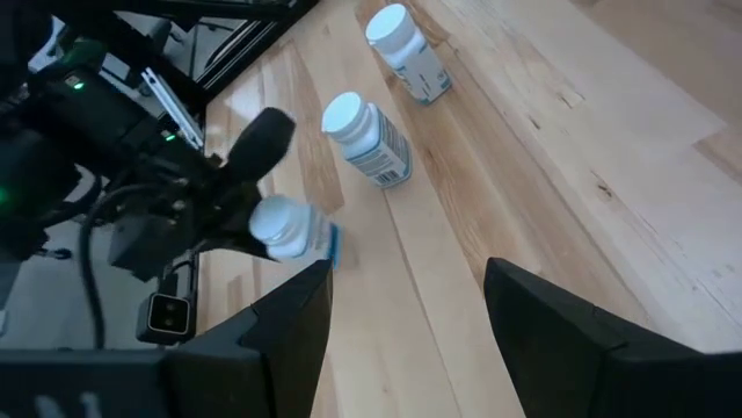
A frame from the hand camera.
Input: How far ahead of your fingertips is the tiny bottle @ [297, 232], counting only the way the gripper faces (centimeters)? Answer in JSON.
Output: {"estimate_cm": 17.9}
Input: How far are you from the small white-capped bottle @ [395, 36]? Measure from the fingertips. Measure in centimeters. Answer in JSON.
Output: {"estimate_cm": 26.5}
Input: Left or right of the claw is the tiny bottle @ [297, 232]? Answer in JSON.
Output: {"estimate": "left"}
